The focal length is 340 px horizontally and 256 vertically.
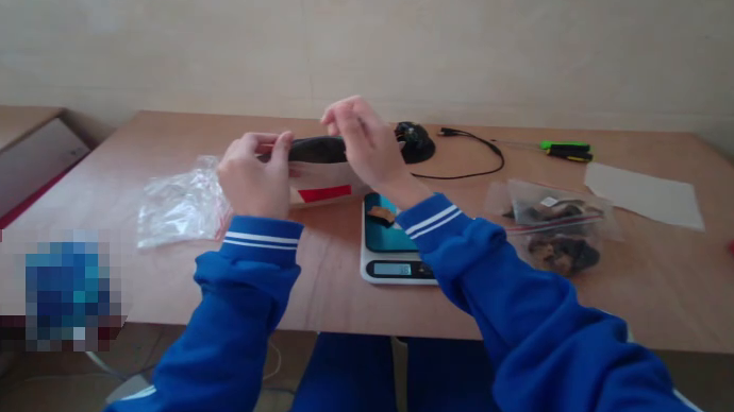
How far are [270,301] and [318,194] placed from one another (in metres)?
0.180

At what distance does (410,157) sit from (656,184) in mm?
444

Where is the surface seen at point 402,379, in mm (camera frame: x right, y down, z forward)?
(49, 310, 542)

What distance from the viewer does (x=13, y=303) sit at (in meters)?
0.473

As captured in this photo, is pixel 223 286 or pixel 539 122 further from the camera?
pixel 539 122

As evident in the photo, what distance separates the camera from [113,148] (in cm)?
63.6

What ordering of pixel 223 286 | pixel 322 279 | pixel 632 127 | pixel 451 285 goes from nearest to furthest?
1. pixel 223 286
2. pixel 451 285
3. pixel 322 279
4. pixel 632 127

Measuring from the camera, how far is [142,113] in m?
0.704

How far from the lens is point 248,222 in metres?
0.312

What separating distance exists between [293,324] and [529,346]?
0.267m

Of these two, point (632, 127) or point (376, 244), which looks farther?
point (632, 127)

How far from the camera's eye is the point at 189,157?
24.82 inches

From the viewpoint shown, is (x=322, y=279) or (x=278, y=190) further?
(x=322, y=279)

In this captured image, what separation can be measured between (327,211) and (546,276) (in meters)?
0.323

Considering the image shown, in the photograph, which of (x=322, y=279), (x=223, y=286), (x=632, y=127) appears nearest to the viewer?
(x=223, y=286)

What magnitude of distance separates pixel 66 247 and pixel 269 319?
0.313 m

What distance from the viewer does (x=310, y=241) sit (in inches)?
20.21

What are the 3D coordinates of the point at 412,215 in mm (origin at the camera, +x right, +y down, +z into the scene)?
(41, 10, 315)

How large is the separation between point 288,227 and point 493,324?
203 millimetres

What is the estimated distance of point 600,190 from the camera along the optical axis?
596 millimetres

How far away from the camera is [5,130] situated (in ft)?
2.131

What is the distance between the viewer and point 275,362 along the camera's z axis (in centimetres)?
84.3

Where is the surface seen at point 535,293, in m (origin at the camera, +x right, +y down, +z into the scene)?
(0.128, 0.086, 0.282)
